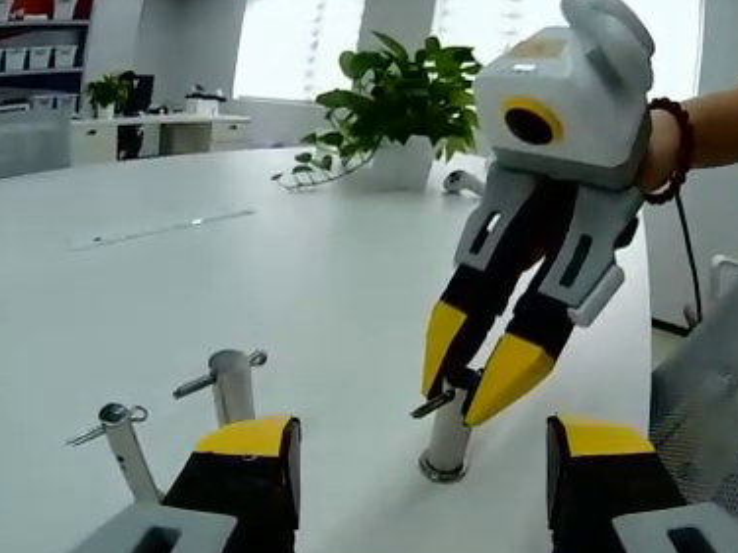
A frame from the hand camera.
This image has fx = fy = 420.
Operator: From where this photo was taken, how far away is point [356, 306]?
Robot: Somewhere near 385 millimetres.
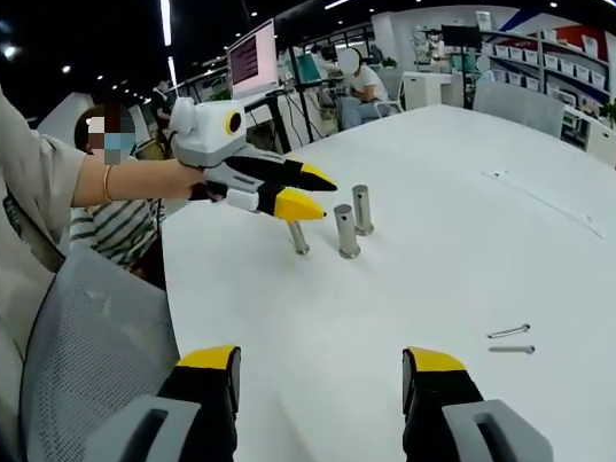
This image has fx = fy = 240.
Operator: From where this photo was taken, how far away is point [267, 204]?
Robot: Somewhere near 231 millimetres.
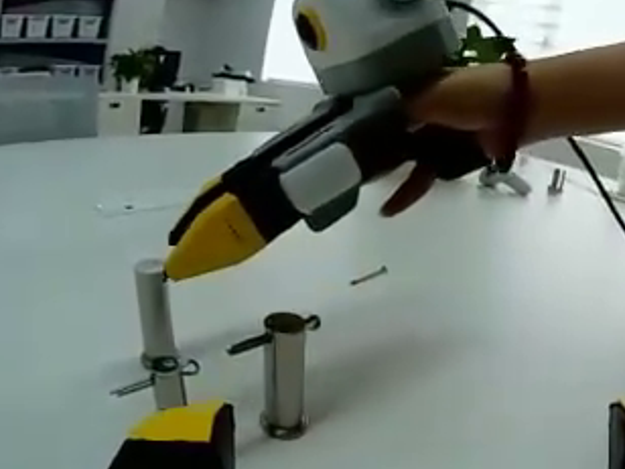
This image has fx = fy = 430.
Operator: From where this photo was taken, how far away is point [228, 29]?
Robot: Somewhere near 4833 millimetres.
